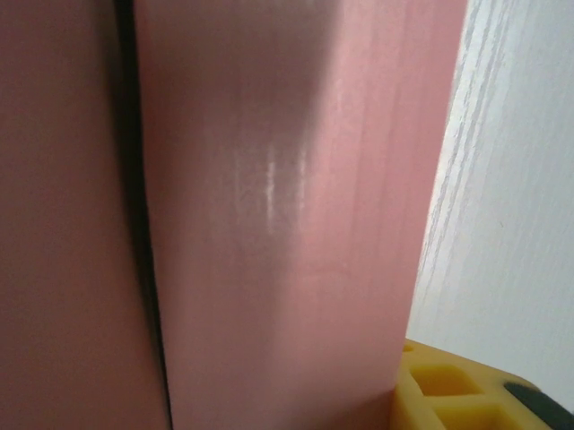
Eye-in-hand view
From the lens, the point at column 504, row 358 is about 19 cm away.
From where the picture was taken, the point at column 488, row 356 is about 19 cm away.
Of the pair the point at column 556, row 296 and the point at column 187, row 234, the one farther out is the point at column 556, row 296.
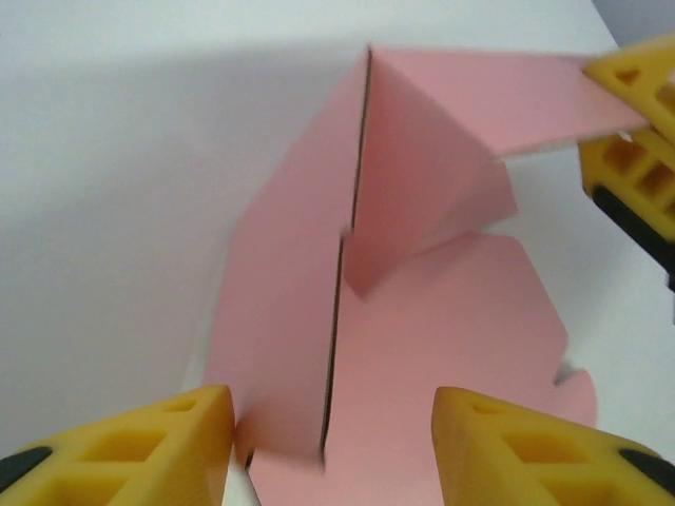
From the lens, the point at column 633, row 158 is about 13 cm away.
From where the picture was taken, the point at column 458, row 112 is about 8 cm away.
Of the pair the point at column 615, row 120 and the point at column 523, row 171, the one farther out is the point at column 523, row 171.
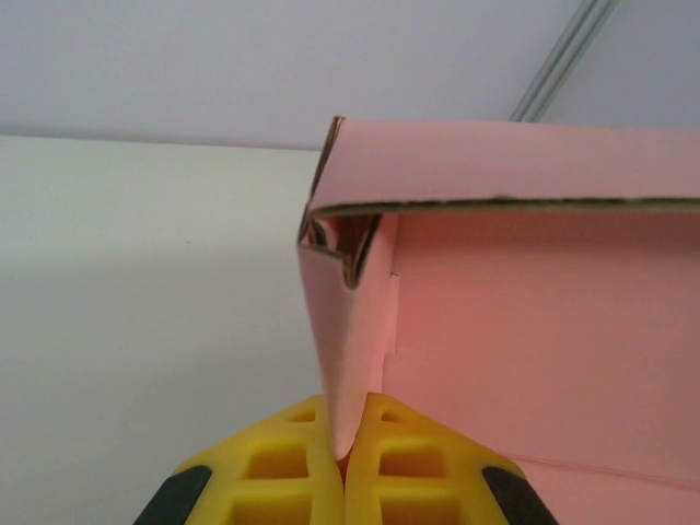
From the lens, the point at column 48, row 109 is about 44 cm away.
From where the picture was taken, the point at column 373, row 28 is about 53 cm away.
Of the pair the point at column 458, row 400 and the point at column 419, row 71, the one farther out is the point at column 419, row 71.
